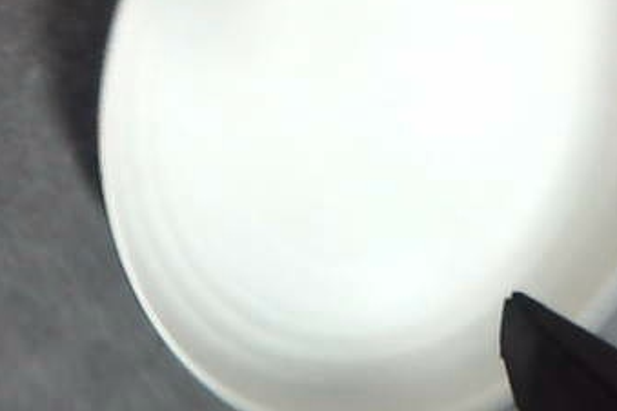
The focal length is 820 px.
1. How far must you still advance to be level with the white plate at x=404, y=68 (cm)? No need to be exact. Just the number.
14
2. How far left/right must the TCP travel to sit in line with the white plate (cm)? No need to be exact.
right: 5
